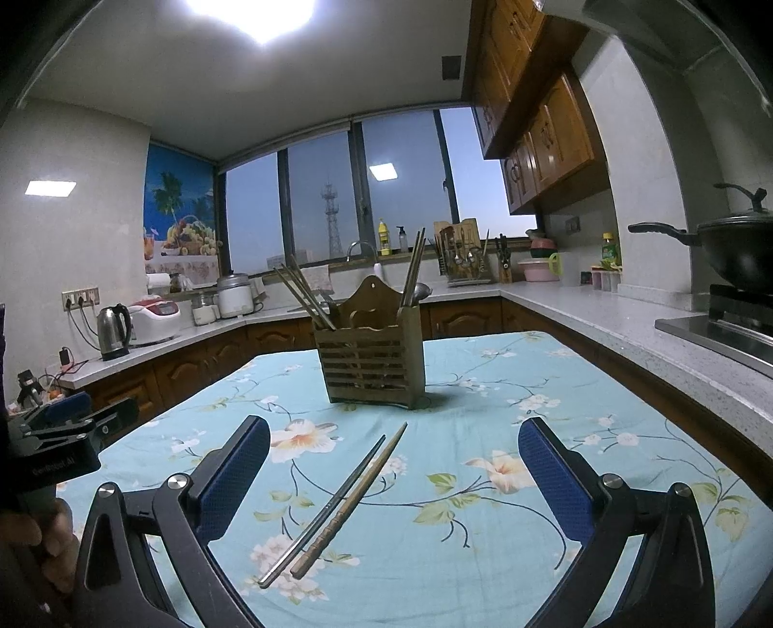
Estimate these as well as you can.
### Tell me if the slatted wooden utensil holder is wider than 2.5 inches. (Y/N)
Y

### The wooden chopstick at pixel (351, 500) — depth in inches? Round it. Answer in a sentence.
The image puts the wooden chopstick at pixel (351, 500) at a depth of 9 inches.

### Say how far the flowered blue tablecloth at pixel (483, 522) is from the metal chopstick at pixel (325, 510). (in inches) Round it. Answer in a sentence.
Taking depth into account, the flowered blue tablecloth and the metal chopstick at pixel (325, 510) are 5 inches apart.

